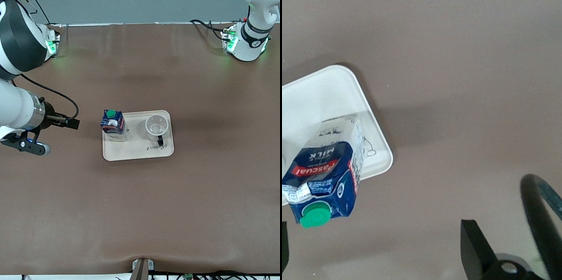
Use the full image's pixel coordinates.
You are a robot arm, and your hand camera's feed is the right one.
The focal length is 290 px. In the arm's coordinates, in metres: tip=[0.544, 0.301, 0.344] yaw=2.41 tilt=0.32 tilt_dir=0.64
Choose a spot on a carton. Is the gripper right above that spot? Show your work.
Carton: pixel (323, 180)
Going straight down, the gripper lands at: (398, 66)
Offset right in the image ~ -0.076 m
Offset up in the image ~ -0.076 m
Image right, in the arm's axes = (cos(yaw), sin(yaw)) = (cos(2.41), sin(2.41)) = (-0.744, 0.668)
Image up, in the arm's axes = (-sin(yaw), cos(yaw)) = (-0.668, -0.744)
Move = offset right * image right + offset up * image up = -0.076 * (-0.744, 0.668) + (-0.076) * (-0.668, -0.744) = (0.107, 0.006) m
New position = tip + move = (0.544, 0.301) + (0.107, 0.006) = (0.651, 0.307) m
Length of the move = sqrt(0.107**2 + 0.006**2) = 0.107 m
Lined up (within 0.02 m)? 0.107 >= 0.02, so no
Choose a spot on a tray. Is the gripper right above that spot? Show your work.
Tray: pixel (293, 109)
Going straight down, the gripper lands at: (398, 66)
Offset right in the image ~ -0.182 m
Offset up in the image ~ -0.074 m
Image right, in the arm's axes = (cos(yaw), sin(yaw)) = (cos(2.41), sin(2.41)) = (-0.744, 0.668)
Image up, in the arm's axes = (-sin(yaw), cos(yaw)) = (-0.668, -0.744)
Move = offset right * image right + offset up * image up = -0.182 * (-0.744, 0.668) + (-0.074) * (-0.668, -0.744) = (0.185, -0.067) m
New position = tip + move = (0.544, 0.301) + (0.185, -0.067) = (0.729, 0.234) m
Length of the move = sqrt(0.185**2 + (-0.067)**2) = 0.197 m
Lined up (within 0.02 m)? 0.197 >= 0.02, so no
